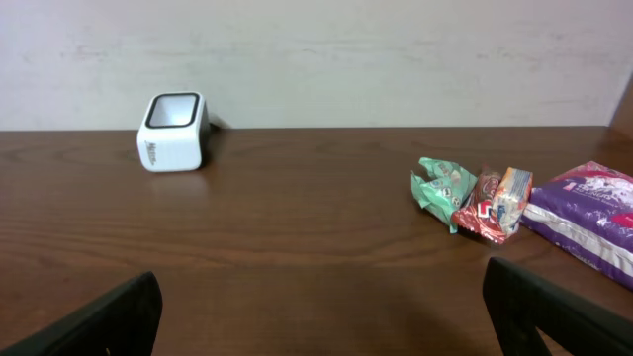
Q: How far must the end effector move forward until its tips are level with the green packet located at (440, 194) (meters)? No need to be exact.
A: 0.24
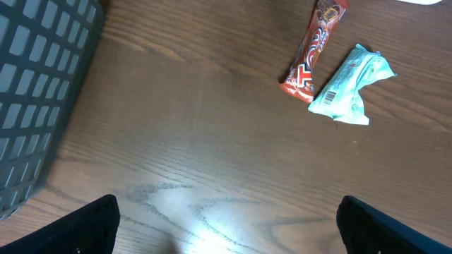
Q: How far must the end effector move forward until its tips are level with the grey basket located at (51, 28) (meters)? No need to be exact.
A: 0.19
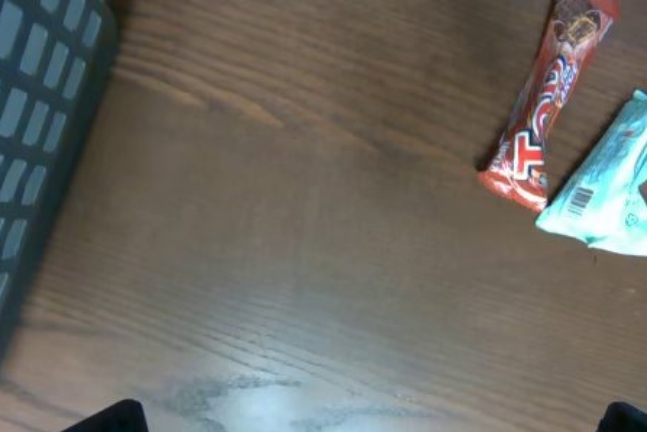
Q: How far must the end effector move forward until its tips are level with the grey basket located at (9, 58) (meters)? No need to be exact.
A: 0.19
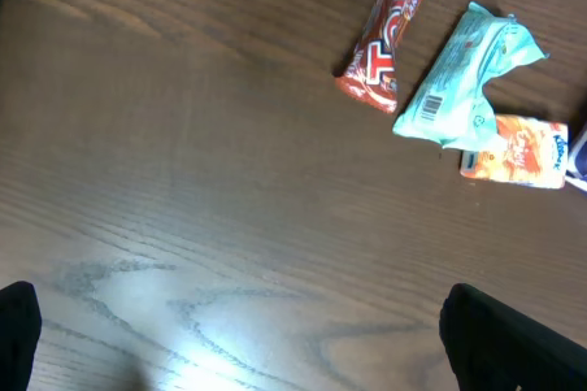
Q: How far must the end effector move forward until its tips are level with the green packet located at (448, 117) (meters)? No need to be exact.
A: 0.24
